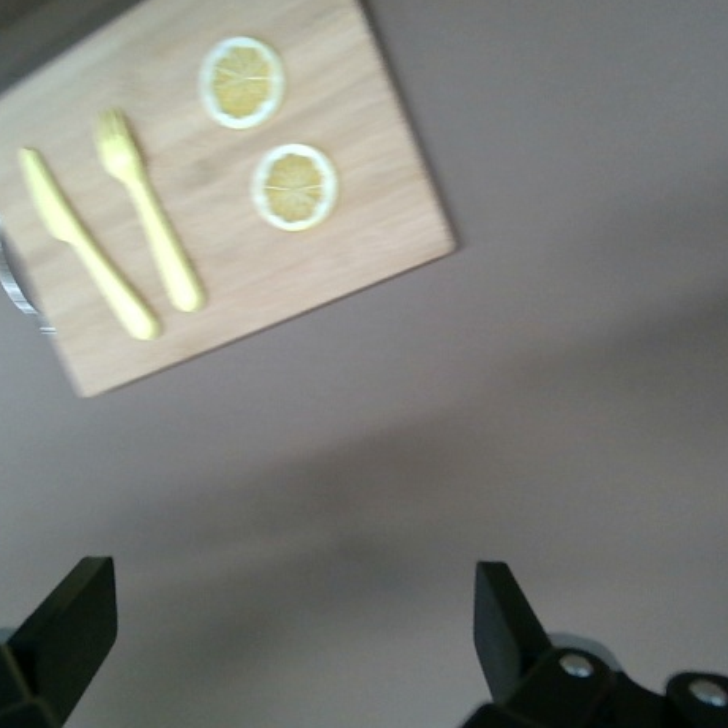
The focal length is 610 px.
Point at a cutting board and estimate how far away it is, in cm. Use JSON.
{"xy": [265, 276], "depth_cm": 45.0}
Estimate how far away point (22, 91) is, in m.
0.47
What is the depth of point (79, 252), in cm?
47.5
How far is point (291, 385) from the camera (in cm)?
48.3
